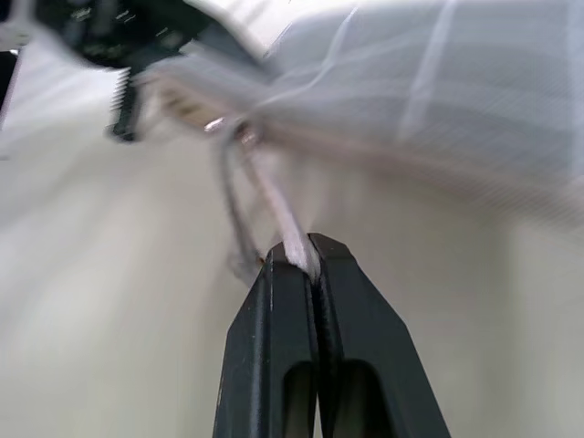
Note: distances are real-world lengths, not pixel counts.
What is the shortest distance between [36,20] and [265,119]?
12.7 centimetres

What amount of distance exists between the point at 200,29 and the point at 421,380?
0.142 m

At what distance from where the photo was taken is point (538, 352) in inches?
3.39

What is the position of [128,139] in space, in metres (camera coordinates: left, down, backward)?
(0.082, -0.041, -0.185)

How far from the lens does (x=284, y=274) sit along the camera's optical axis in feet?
0.238

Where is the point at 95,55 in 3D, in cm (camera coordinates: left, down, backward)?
(8.2, -7.0, -15.3)

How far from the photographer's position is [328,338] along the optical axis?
63mm

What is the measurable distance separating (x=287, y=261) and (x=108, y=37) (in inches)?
5.21

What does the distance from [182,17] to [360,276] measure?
128mm

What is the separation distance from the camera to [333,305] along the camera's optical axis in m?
0.064

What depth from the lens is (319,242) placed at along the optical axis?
81mm

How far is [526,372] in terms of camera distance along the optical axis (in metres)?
0.084

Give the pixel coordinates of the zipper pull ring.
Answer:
[246, 136]

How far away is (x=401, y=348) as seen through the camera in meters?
0.061

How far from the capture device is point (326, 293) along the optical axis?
67 millimetres
